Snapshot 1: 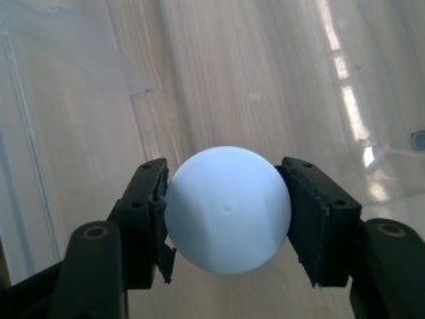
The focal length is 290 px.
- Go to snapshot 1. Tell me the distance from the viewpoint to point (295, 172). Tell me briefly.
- 3.6 inches, roughly.
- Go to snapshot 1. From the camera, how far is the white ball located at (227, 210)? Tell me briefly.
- 3.1 inches or so.
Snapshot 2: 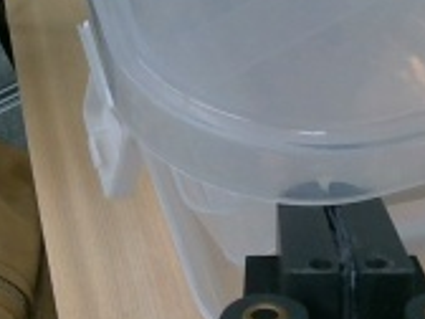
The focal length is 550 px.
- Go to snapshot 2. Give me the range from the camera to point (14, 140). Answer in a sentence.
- The camera is 53.5 inches from point (14, 140).
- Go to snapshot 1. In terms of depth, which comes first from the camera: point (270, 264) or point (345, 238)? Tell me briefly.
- Point (345, 238), I think.
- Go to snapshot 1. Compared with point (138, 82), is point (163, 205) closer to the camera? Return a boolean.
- True
